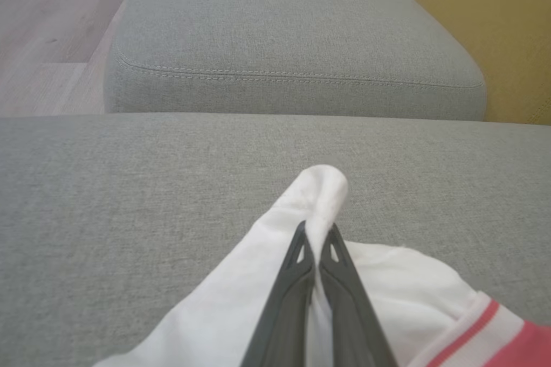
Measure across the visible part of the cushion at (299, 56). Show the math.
True size ≈ 50.2 cm
Endpoints: (110, 52), (472, 60)
Size in the image = sqrt((472 - 110)^2 + (60 - 52)^2) = 362 px
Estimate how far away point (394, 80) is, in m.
0.343
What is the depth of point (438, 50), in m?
0.385
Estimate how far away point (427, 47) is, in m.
0.378
